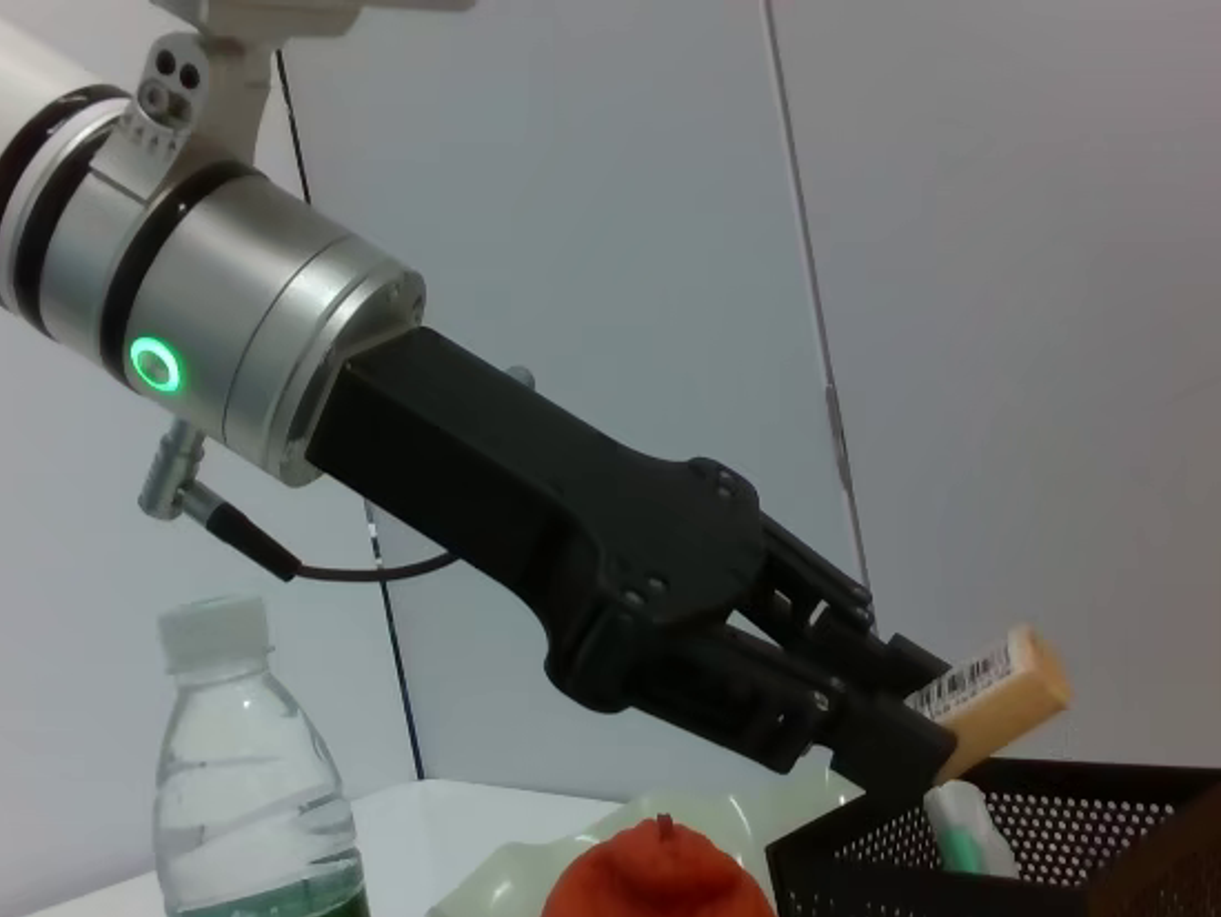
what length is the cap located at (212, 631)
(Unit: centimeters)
3.0 cm
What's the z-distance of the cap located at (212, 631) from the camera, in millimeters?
399 mm
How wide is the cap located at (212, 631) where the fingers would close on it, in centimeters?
1.9 cm
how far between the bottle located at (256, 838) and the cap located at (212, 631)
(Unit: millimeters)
62 mm
